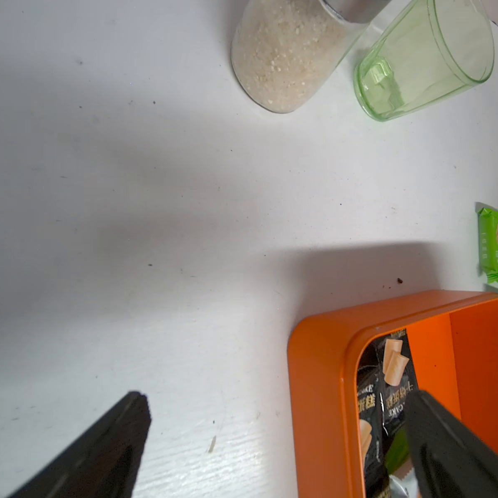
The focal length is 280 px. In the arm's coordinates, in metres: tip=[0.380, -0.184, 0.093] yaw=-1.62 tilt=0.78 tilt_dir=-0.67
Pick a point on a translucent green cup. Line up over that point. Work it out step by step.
Translucent green cup: pixel (430, 57)
Spot straight below the gripper: (210, 354)
Offset right in the picture ~ 0.119 m
Offset up in the picture ~ 0.175 m
Picture right, in the arm's axes = (cos(yaw), sin(yaw)) = (cos(-1.62), sin(-1.62)) = (-0.049, -0.999)
Picture up, in the arm's axes = (-sin(yaw), cos(yaw)) = (0.999, -0.049)
Move = offset right * picture right + offset up * picture up = 0.119 * (-0.049, -0.999) + 0.175 * (0.999, -0.049) = (0.169, -0.127) m
Goal = tip + move = (0.380, -0.184) + (0.169, -0.127) = (0.549, -0.311) m
Length of the move = sqrt(0.169**2 + (-0.127)**2) = 0.211 m
Lined up before the move (within 0.02 m)? 0.211 >= 0.02, so no
